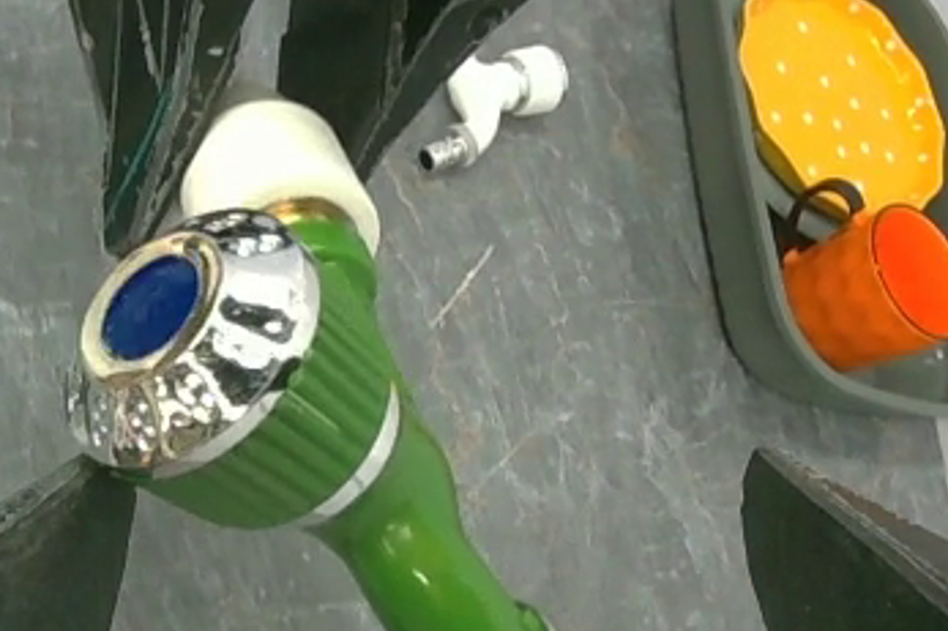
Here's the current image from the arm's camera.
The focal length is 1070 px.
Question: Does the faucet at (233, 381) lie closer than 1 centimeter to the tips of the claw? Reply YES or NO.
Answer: NO

